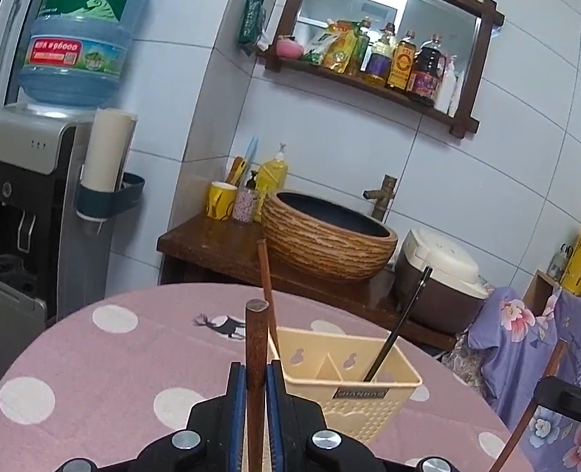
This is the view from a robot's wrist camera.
Comparing how far the chopstick seen at (x=256, y=414) and point (x=56, y=72) are from the camera, the farther is point (x=56, y=72).
As for point (x=310, y=243) and point (x=21, y=119), the farther away is point (x=310, y=243).
The distance between the camera and point (x=278, y=204) comes out to 86.7 cm.
The camera is separated from point (x=258, y=106) by 116.4 cm.
Measured from the camera, point (x=69, y=307) is 75.9 cm away.
Taking depth into account, the chopstick seen at (x=256, y=414) and point (x=56, y=72) are 77.0 cm apart.
Along the camera's viewing axis, point (x=246, y=142) is 119.7 cm out.
